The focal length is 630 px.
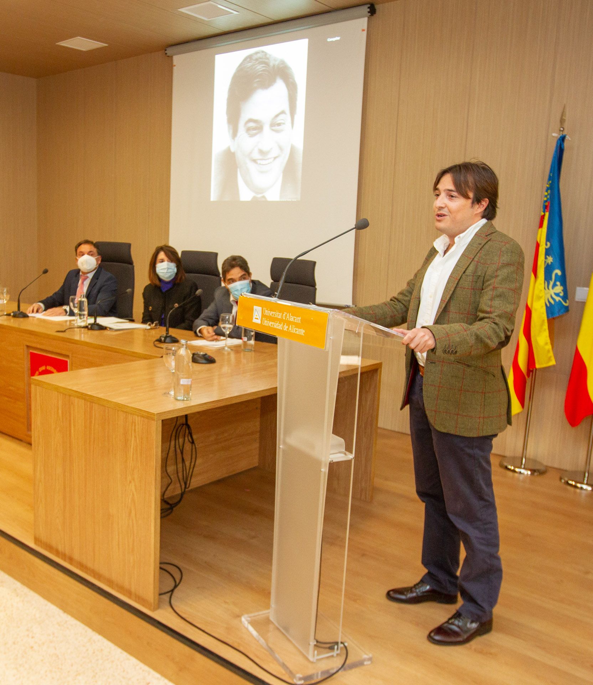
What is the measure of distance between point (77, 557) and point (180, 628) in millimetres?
535

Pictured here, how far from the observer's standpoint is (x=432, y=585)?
214cm

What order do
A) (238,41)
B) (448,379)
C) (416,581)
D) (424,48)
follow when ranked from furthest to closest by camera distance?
(238,41) → (424,48) → (416,581) → (448,379)

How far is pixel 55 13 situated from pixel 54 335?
291cm

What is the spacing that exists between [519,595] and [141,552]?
1319 millimetres

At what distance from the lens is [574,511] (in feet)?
10.0

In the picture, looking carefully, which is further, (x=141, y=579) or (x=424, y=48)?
(x=424, y=48)

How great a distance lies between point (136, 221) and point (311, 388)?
4.83m

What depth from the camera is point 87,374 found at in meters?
2.41

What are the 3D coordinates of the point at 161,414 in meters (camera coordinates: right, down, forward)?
(-0.41, 0.22, 1.94)

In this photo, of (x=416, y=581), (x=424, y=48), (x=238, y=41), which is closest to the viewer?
(x=416, y=581)

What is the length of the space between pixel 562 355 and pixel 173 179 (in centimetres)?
364

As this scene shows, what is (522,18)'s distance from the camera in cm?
370

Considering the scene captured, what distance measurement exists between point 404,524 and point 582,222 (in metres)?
2.02

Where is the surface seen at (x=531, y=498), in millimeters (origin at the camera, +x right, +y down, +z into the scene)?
(1189, 786, 3195)

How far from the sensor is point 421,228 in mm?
4223

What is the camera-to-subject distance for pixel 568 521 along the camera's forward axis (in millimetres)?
2912

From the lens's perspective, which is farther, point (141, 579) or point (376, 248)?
point (376, 248)

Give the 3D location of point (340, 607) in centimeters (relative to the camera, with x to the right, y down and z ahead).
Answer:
(12, 74, 178)

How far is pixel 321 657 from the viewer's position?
1.77 m

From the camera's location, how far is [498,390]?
1.85 m

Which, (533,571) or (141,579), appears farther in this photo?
(533,571)

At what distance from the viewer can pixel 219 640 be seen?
73.4 inches
